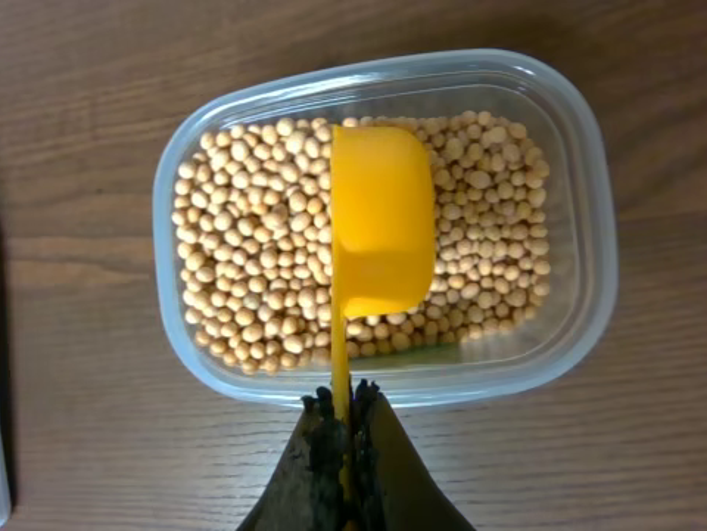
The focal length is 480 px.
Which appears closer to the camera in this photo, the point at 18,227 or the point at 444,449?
the point at 444,449

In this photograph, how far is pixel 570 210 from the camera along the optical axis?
0.166 metres

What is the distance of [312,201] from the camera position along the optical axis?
0.599ft

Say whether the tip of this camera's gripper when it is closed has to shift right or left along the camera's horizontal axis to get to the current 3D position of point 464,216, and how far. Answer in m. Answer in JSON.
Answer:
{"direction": "right", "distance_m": 0.048}

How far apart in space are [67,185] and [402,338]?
21.8 centimetres

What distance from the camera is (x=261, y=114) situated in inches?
7.03

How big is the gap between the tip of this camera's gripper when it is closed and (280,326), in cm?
8.9

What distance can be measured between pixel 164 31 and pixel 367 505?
281 mm

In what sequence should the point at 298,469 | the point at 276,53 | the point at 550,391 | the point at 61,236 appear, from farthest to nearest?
the point at 61,236
the point at 276,53
the point at 550,391
the point at 298,469

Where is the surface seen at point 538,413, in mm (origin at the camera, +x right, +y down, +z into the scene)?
(85, 68, 224)

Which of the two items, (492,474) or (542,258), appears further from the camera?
(492,474)

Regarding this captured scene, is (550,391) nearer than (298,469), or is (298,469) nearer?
(298,469)

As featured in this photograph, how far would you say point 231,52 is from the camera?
255 millimetres

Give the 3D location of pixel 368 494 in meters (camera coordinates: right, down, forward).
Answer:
(0.002, 0.030, 0.062)

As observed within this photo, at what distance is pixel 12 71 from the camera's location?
280 millimetres

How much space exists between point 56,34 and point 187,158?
178 millimetres

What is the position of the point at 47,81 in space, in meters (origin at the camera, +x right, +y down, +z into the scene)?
(-0.183, -0.110, 0.276)

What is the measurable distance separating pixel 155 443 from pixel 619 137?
0.280m

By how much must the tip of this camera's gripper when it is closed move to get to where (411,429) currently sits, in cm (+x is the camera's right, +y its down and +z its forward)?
(3.2, 4.6, 13.9)

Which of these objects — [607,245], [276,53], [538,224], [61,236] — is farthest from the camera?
[61,236]

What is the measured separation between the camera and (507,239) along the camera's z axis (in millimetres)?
195

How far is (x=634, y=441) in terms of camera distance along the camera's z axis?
0.708 feet

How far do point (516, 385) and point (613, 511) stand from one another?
0.111 meters

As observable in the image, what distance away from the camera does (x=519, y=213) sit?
0.610ft

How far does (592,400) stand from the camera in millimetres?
219

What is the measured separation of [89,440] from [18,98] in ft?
0.686

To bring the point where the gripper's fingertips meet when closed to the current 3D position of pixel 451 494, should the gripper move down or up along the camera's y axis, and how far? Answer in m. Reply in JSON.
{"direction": "down", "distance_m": 0.075}
